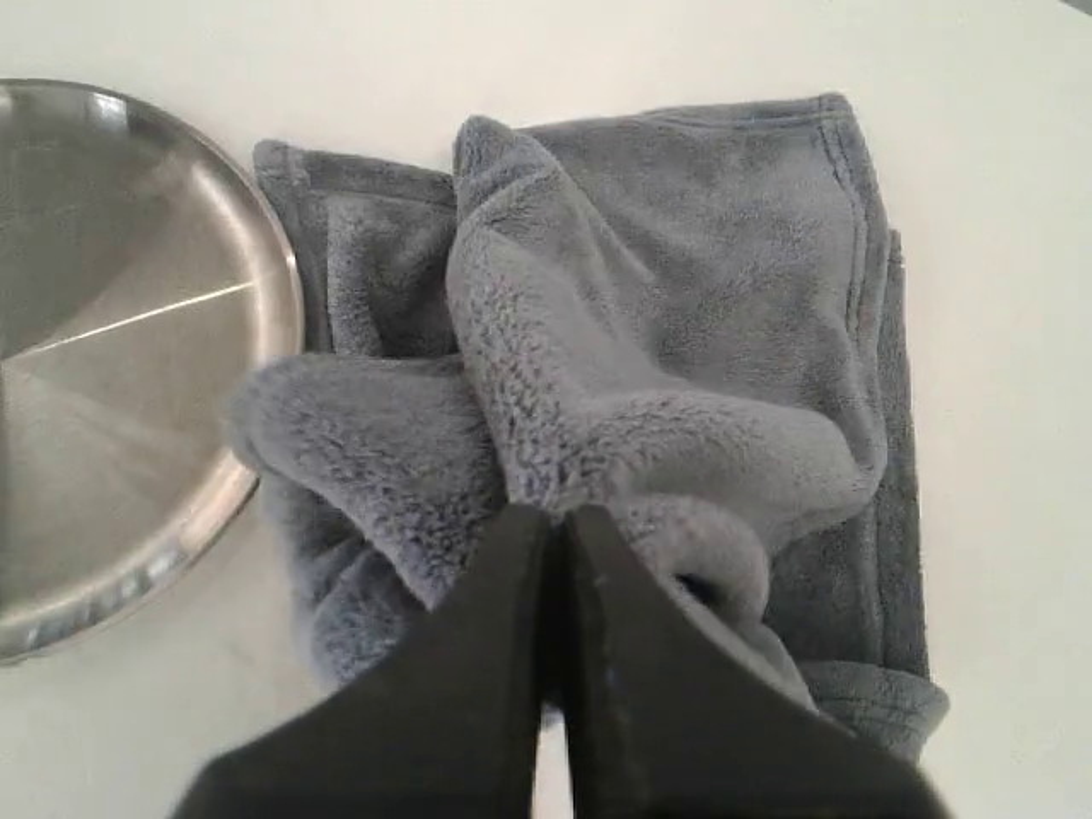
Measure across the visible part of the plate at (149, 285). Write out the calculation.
Physical size ≈ 22.0 cm
Opposite edges: (151, 106), (151, 592)
Size in pixels = 592 - 106 = 486 px
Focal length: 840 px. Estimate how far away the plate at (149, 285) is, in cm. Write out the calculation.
Distance from the camera = focal length * physical size / size in pixels = 840 * 22.0 / 486 = 38.0 cm
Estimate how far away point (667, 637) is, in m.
0.08
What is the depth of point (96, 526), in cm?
34.6
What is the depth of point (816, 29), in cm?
46.1
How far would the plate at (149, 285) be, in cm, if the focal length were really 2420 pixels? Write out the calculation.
Distance from the camera = focal length * physical size / size in pixels = 2420 * 22.0 / 486 = 109.5 cm
